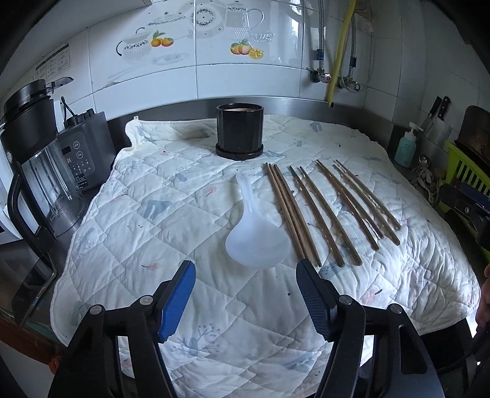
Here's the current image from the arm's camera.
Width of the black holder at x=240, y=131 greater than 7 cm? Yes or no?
Yes
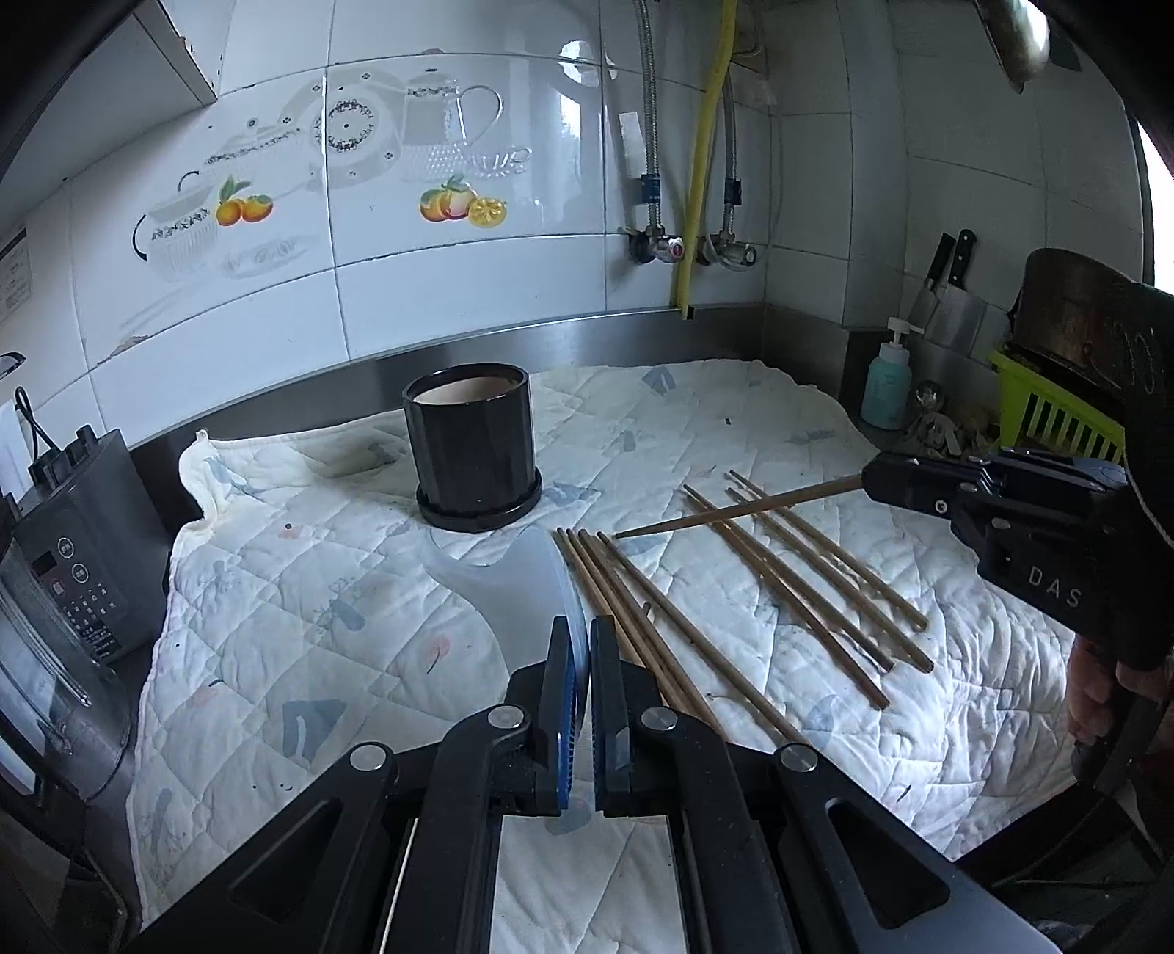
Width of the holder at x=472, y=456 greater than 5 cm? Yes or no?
Yes
